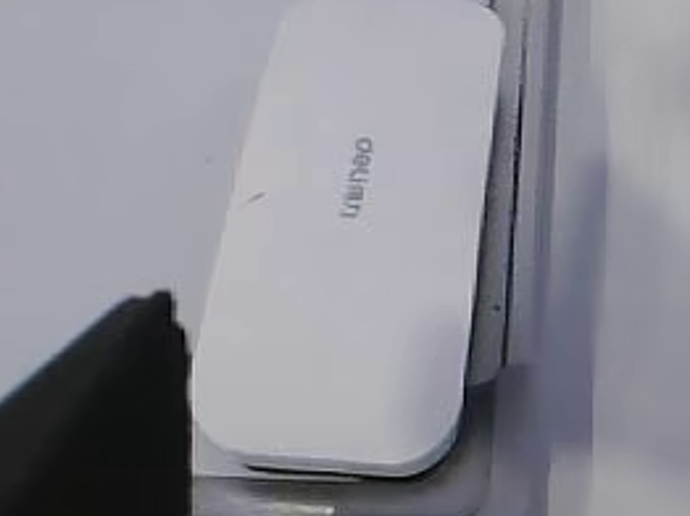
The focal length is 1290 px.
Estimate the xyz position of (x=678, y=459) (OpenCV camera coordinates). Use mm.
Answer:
(82, 50, 321)

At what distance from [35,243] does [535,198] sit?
0.132 metres

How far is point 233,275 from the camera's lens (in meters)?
0.309

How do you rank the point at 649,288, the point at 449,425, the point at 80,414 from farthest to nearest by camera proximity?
the point at 649,288
the point at 449,425
the point at 80,414

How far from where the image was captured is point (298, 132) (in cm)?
32.5

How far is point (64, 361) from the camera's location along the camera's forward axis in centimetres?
10.8

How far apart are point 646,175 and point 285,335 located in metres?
0.120

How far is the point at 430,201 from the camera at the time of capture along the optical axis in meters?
0.311

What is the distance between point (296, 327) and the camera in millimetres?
302

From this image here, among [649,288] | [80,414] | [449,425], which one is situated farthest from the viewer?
[649,288]

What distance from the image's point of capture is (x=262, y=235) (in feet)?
1.025

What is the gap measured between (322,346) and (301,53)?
85 mm

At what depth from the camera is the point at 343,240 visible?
1.013 feet

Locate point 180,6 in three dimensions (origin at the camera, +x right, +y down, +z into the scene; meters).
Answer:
(-0.049, -0.076, 0.393)

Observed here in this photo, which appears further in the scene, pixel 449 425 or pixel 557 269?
pixel 557 269

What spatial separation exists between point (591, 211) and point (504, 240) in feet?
0.105

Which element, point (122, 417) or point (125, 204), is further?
point (125, 204)

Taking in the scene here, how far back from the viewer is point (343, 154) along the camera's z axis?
1.050ft

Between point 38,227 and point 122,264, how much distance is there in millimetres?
27

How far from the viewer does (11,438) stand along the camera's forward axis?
97mm

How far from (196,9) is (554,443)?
0.551ft

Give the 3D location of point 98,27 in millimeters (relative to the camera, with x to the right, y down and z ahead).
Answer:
(-72, -69, 392)

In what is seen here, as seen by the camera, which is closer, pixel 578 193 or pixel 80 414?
pixel 80 414
